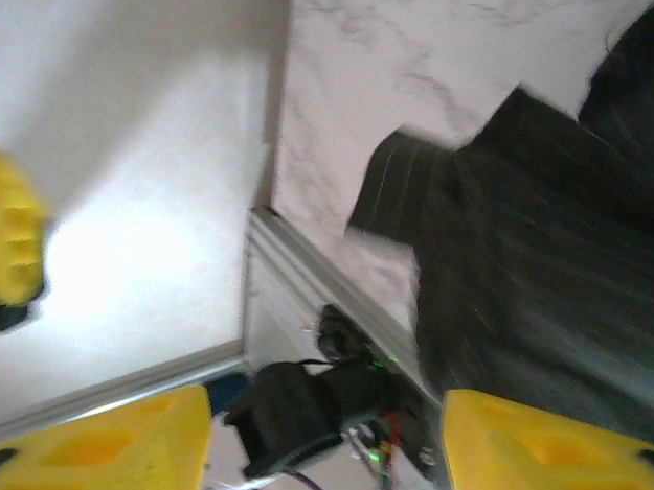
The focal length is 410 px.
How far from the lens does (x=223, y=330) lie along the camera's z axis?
705 mm

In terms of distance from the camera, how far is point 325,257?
0.470 m

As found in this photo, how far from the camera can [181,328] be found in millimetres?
648

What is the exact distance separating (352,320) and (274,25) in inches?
14.09

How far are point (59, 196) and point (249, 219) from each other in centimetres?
24.4

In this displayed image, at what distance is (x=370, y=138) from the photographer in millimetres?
368

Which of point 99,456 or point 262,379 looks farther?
point 262,379

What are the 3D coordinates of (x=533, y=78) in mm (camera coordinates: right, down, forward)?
(122, -98, 243)

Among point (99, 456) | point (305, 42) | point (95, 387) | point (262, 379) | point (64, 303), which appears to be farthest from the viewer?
point (95, 387)

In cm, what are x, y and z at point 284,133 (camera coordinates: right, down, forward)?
(-5.1, -13.3, 49.1)

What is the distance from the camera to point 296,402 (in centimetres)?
33.9

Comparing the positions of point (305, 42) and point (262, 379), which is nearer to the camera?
point (262, 379)

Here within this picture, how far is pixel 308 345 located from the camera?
21.25 inches

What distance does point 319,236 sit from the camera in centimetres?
46.8

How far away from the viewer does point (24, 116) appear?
0.393m

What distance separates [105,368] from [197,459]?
614 millimetres

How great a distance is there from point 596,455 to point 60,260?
55.2cm

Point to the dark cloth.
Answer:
[534, 258]
